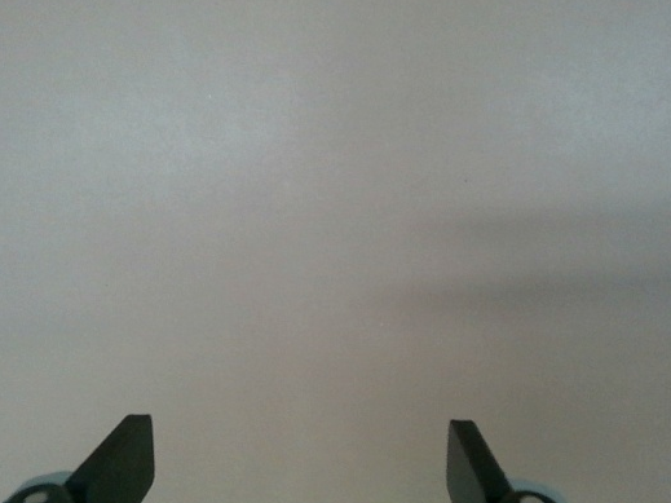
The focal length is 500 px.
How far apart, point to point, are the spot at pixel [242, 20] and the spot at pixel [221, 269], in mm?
295 mm

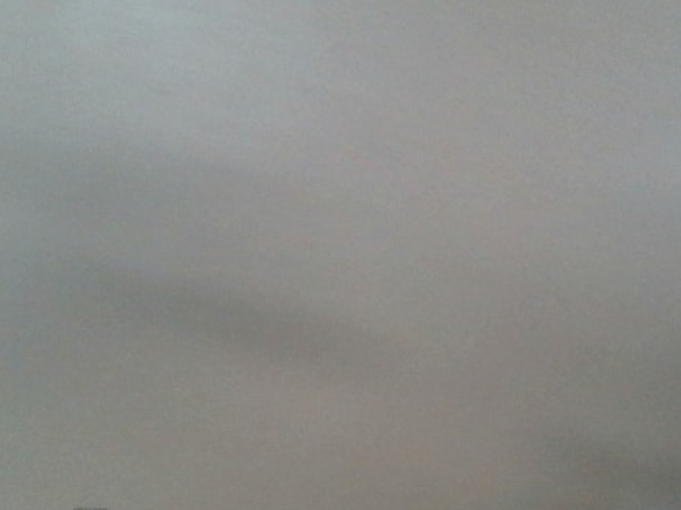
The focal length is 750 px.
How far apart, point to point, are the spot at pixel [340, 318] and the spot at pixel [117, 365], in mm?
143 mm

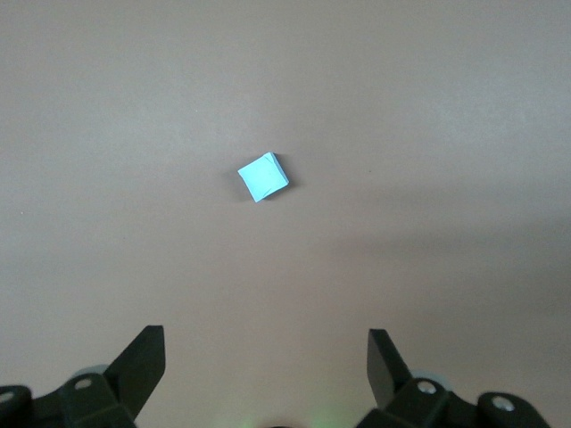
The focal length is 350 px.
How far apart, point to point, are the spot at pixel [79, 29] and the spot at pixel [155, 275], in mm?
446 mm

